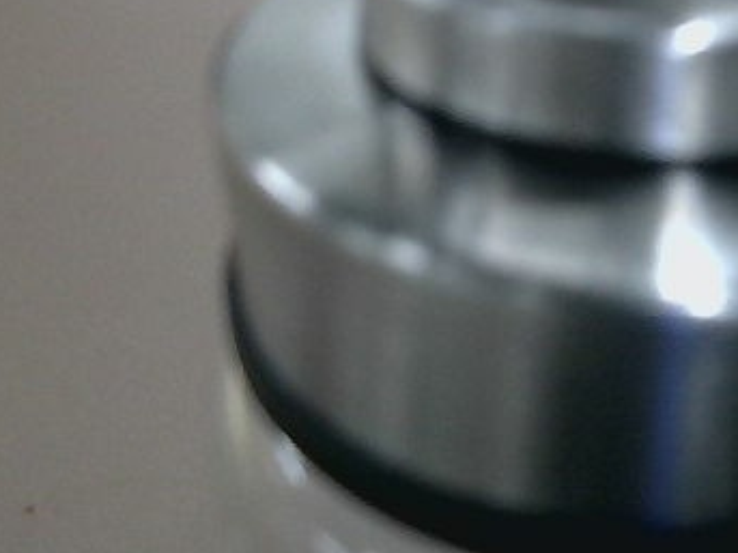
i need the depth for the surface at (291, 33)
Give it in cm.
38.2 cm

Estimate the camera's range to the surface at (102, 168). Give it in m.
0.364 m

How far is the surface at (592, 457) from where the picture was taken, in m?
0.225 m

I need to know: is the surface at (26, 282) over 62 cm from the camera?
no

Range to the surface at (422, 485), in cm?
23.7 cm

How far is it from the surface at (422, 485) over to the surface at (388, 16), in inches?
5.3 in

